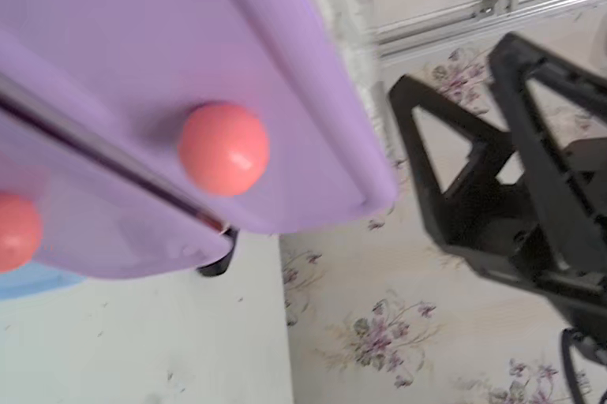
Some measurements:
How wide do my fingers need to spread to hold the pink knob at pixel (223, 140)? Answer: The breadth of the pink knob at pixel (223, 140) is about 0.9 inches.
